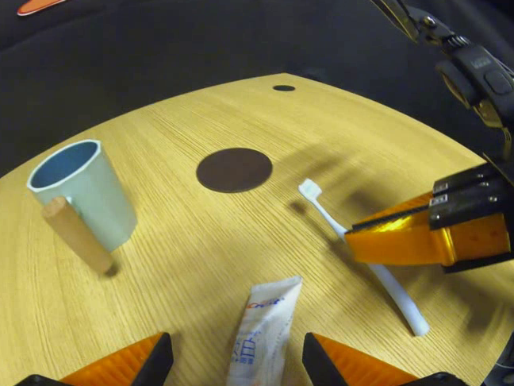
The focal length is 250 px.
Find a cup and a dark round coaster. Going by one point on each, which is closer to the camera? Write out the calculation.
Cup: at (73, 176), depth ≈ 15.6 cm
Dark round coaster: at (235, 168), depth ≈ 27.4 cm
Depths: 15.6 < 27.4
Answer: cup
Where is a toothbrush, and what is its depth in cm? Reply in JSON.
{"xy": [309, 188], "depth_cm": 19.8}
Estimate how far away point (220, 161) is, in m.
0.286
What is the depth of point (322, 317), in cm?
16.5
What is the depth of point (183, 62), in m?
0.425
